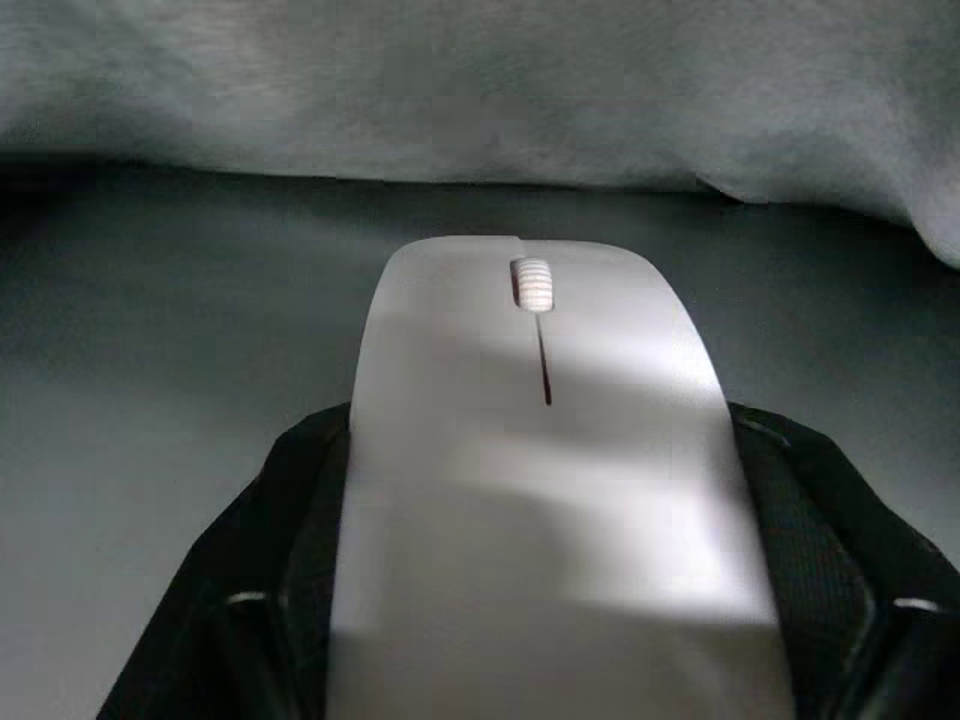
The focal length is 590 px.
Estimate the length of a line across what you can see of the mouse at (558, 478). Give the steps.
True size ~ 5.5 cm
Endpoints: (348, 478), (743, 478)
Size in pixels = 743 - 348 = 395 px
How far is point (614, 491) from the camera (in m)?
0.08
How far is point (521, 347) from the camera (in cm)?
9.6
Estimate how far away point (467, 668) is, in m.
0.07
